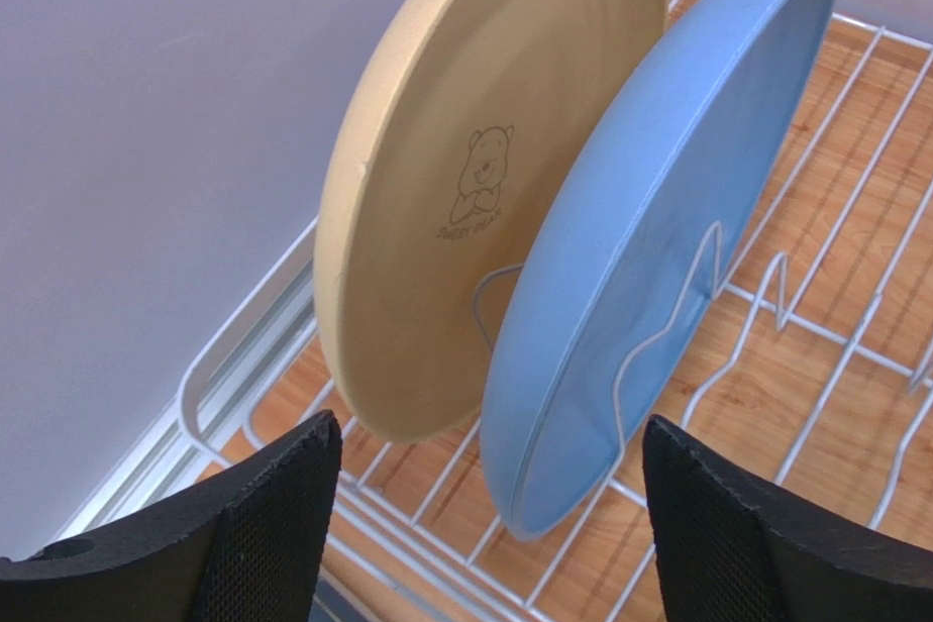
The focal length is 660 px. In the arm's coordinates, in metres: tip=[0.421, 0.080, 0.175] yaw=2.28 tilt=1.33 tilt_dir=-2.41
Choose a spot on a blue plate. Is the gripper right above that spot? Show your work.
Blue plate: pixel (674, 163)
Going straight down, the gripper lands at: (496, 453)
Offset right in the picture ≈ 0.041 m
Offset up in the picture ≈ 0.043 m
Picture right, in the arm's axes = (cos(yaw), sin(yaw)) = (cos(2.28), sin(2.28)) = (-0.651, 0.759)
Picture up, in the arm's axes = (-sin(yaw), cos(yaw)) = (-0.759, -0.651)
Move = offset right × picture right + offset up × picture up = 0.041 × (-0.651, 0.759) + 0.043 × (-0.759, -0.651) = (-0.059, 0.003) m
New position = tip + move = (0.421, 0.080) + (-0.059, 0.003) = (0.362, 0.083) m
Distance to move = √((-0.059)² + 0.003²) = 0.059 m
Lined up (within 0.02 m)? 0.059 ≥ 0.02, so no
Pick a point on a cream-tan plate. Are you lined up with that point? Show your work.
Cream-tan plate: pixel (508, 57)
Going straight down, the gripper lands at: (496, 453)
Offset right in the picture ≈ 0.004 m
Offset up in the picture ≈ 0.138 m
Picture right, in the arm's axes = (cos(yaw), sin(yaw)) = (cos(2.28), sin(2.28)) = (-0.651, 0.759)
Picture up, in the arm's axes = (-sin(yaw), cos(yaw)) = (-0.759, -0.651)
Move = offset right × picture right + offset up × picture up = 0.004 × (-0.651, 0.759) + 0.138 × (-0.759, -0.651) = (-0.107, -0.087) m
New position = tip + move = (0.421, 0.080) + (-0.107, -0.087) = (0.314, -0.007) m
Distance to move = √((-0.107)² + (-0.087)²) = 0.138 m
Lined up (within 0.02 m)? 0.138 ≥ 0.02, so no
